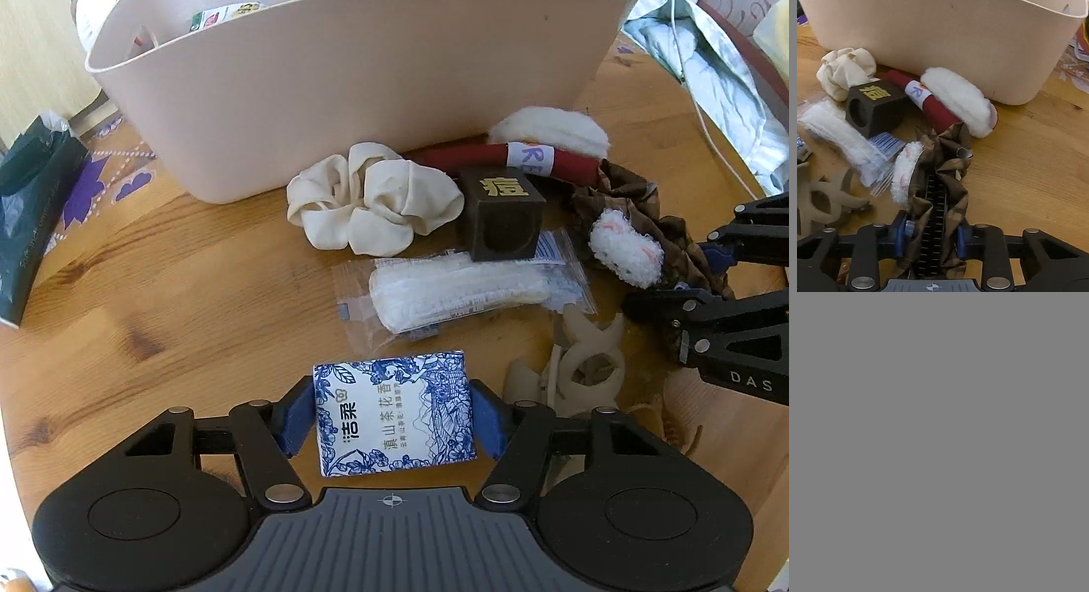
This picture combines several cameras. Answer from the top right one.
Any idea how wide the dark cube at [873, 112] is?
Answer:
4.9 cm
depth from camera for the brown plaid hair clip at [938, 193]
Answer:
12.7 cm
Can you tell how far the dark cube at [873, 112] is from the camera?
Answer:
16.4 cm
